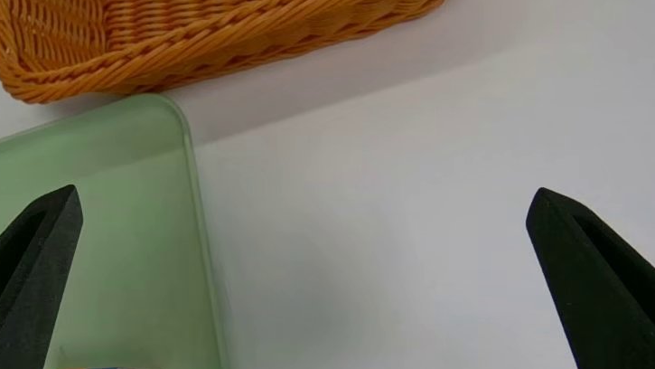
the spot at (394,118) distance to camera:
36.3cm.
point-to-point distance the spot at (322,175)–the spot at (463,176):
8.1cm.
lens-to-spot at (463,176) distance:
34.5cm.
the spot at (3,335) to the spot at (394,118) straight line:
30.6cm.
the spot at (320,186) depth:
35.5cm.
